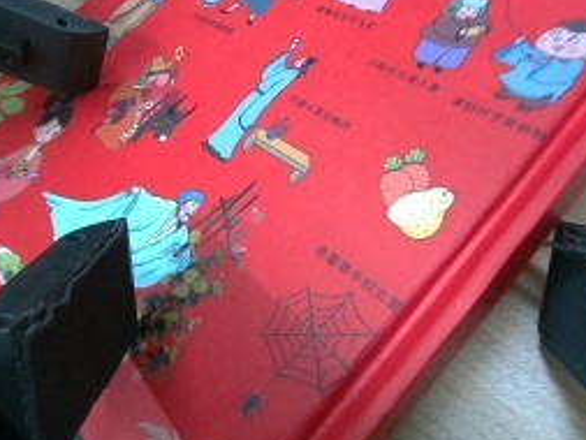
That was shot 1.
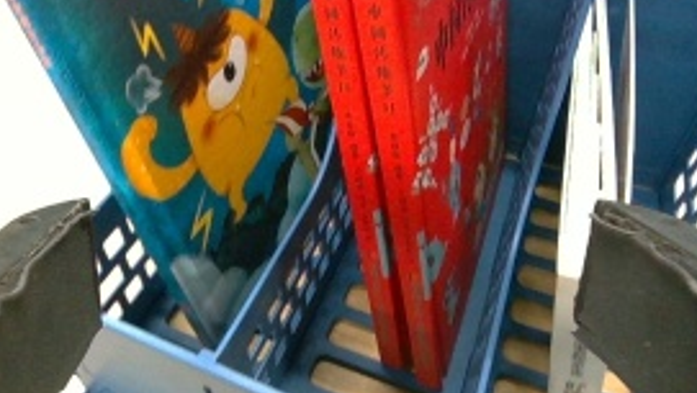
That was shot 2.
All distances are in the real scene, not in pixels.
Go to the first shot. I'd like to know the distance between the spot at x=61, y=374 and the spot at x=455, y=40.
about 91 millimeters

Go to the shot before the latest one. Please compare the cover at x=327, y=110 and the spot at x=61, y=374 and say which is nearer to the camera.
the spot at x=61, y=374

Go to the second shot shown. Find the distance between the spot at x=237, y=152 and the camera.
about 246 millimeters

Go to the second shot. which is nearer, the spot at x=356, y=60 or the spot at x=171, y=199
the spot at x=356, y=60

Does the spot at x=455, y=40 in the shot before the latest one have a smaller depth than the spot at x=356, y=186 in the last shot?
yes

